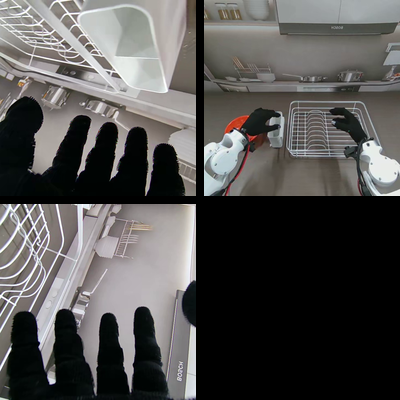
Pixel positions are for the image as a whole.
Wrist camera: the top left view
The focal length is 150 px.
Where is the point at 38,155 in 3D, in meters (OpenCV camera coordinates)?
(-0.218, 0.209, 0.512)

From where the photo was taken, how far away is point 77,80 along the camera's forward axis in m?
0.605

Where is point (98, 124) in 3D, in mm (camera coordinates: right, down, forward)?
(0, 87, 485)

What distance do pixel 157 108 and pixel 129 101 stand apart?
8.3 cm

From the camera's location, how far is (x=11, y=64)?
2.827 ft

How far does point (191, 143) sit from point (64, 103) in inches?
16.56

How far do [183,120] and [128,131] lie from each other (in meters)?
0.145

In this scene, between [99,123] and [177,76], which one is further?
[99,123]

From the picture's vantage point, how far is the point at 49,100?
2.016 feet

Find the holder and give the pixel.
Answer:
[131,46]

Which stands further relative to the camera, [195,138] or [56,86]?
[56,86]

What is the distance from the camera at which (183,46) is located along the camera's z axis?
0.255m

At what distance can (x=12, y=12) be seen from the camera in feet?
1.101

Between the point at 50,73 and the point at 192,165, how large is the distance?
62.2 centimetres

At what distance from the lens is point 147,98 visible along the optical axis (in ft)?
1.538

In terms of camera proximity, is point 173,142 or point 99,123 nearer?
point 173,142

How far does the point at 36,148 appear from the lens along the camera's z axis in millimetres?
527

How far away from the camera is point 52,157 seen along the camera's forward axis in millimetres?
490

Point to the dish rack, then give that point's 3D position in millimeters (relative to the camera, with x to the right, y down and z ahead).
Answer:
[36,35], at (-180, -180, 423)
